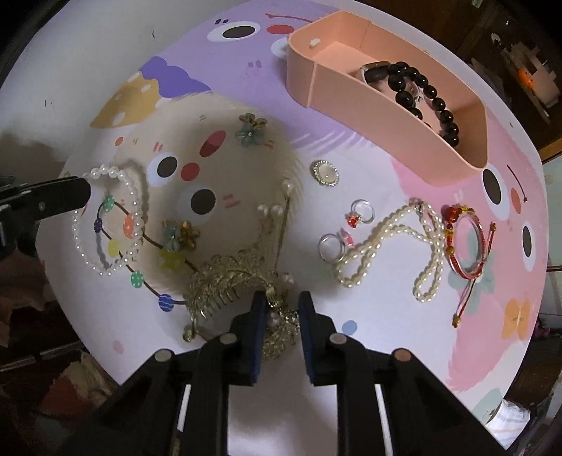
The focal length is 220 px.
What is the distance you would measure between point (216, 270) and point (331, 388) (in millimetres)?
114

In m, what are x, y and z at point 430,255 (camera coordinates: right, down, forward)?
(0.113, 0.011, 0.135)

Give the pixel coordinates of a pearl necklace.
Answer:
[375,241]

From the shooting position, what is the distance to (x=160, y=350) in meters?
0.065

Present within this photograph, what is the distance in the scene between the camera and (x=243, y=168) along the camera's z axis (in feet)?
0.460

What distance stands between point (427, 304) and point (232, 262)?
5.69 inches

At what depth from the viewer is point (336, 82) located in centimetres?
10.9

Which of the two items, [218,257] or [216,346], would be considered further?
[218,257]

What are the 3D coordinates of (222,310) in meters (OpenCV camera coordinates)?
(-0.037, 0.044, 0.128)

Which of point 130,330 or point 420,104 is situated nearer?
point 130,330

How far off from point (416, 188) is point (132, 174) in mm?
230

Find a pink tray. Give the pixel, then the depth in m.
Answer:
(351, 102), 0.119 m

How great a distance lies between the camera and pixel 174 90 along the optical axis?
5.93 inches

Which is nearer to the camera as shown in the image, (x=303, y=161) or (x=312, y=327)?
(x=312, y=327)

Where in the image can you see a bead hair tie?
(137, 224)

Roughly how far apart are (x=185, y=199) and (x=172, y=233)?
0.083 feet

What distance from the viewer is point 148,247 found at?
133 millimetres

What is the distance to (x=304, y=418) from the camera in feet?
0.391

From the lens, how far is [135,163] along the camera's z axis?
0.141 meters

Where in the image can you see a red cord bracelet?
(468, 242)

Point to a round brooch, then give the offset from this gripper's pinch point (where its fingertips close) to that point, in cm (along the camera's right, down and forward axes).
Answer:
[325, 173], offset (2.9, -8.3, 1.1)

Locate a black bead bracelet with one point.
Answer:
[417,91]

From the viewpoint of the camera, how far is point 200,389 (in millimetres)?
50
